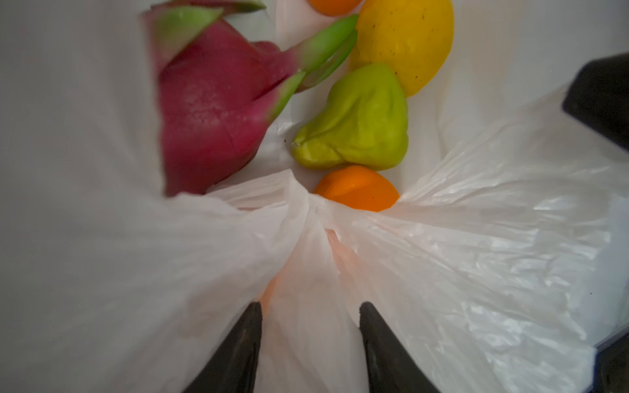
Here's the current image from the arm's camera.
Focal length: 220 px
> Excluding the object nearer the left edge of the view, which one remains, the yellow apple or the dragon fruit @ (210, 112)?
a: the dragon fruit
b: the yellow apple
b
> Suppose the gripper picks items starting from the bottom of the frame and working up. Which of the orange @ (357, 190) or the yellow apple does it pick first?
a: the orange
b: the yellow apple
a
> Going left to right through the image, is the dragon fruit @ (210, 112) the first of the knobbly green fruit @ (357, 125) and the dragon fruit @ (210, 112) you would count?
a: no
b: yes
b
